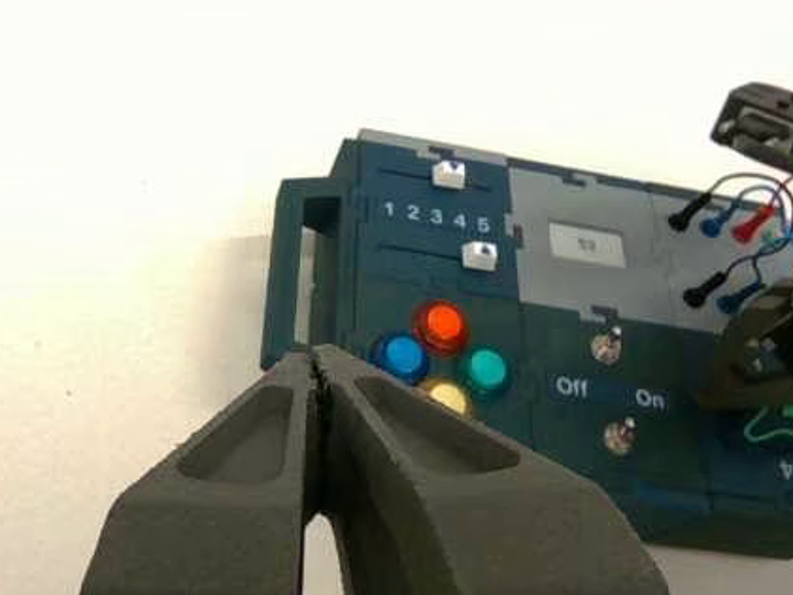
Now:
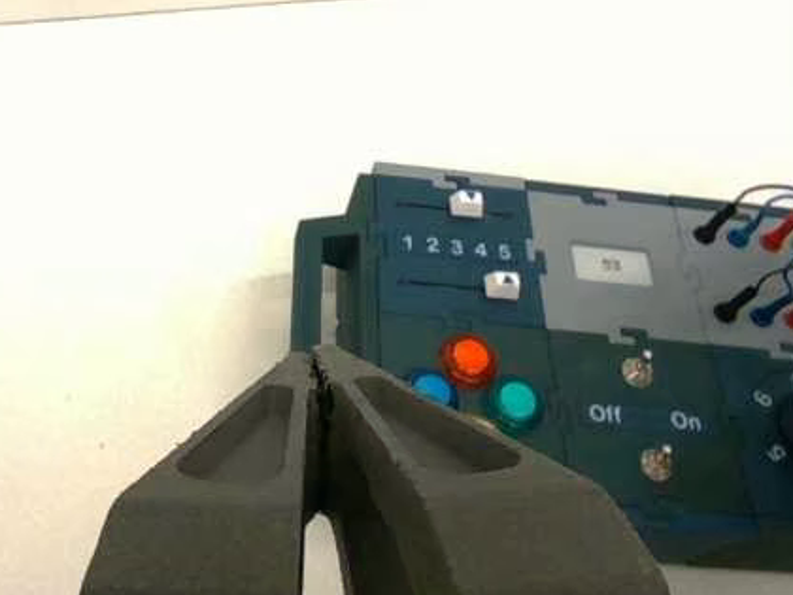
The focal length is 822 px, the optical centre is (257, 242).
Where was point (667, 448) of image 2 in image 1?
[630, 423]
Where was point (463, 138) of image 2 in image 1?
[448, 112]
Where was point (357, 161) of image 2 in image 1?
[343, 129]
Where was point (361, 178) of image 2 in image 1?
[346, 143]
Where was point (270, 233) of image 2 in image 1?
[251, 194]
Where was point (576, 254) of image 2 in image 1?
[553, 231]
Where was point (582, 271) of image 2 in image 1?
[558, 248]
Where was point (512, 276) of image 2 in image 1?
[490, 247]
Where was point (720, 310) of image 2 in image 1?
[689, 295]
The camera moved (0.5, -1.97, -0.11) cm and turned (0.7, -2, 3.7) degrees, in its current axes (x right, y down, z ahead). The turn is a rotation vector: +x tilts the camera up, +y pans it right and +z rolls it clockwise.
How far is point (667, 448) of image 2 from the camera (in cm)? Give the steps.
Same point in image 1: (630, 423)
Lens distortion: small
Corrected for the turn = (630, 423) rotated by (-0.7, 2, -3.7) degrees = (678, 411)
Disparity in y = 411 - 448 = -37 px
Pixels from centre = 411 - 242 = 169 px
Depth = (focal length * move down - pixels from centre * move ahead) / disparity = (822 * (-1.97) - 169 * (-0.11)) / (-37) = (-1619.34 - (-18.59)) / (-37) = -1600.75 / (-37) = 43.3 cm
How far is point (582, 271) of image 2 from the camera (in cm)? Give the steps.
Same point in image 1: (558, 248)
Lens distortion: small
Corrected for the turn = (558, 248) rotated by (-0.7, 2, -3.7) degrees = (591, 238)
Disparity in y = 238 - 271 = -33 px
Pixels from centre = 238 - 242 = -4 px
Depth = (focal length * move down - pixels from centre * move ahead) / disparity = (822 * (-1.97) - (-4) * (-0.11)) / (-33) = (-1619.34 - 0.44) / (-33) = -1619.78 / (-33) = 49.1 cm
